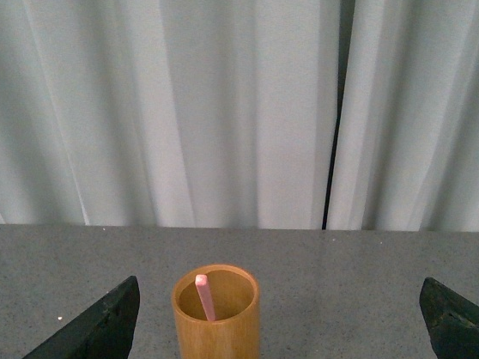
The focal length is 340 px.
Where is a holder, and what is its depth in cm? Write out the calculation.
Pixel: (217, 340)
Opposite edges: (178, 337), (259, 337)
Size in the image = 259 - 178 = 81 px
Physical size ≈ 7.6 cm
Distance from the camera = focal length × physical size / size in the image = 340 × 7.6 / 81 = 31.9 cm
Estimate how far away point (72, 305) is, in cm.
47.9
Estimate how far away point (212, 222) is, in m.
0.654
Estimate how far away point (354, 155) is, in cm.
56.3
